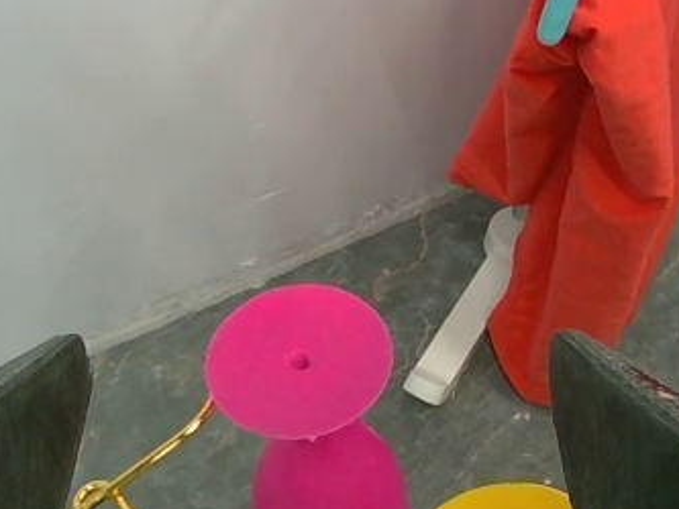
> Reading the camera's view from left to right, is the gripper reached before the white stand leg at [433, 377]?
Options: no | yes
yes
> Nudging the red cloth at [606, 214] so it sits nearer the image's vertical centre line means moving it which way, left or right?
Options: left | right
left
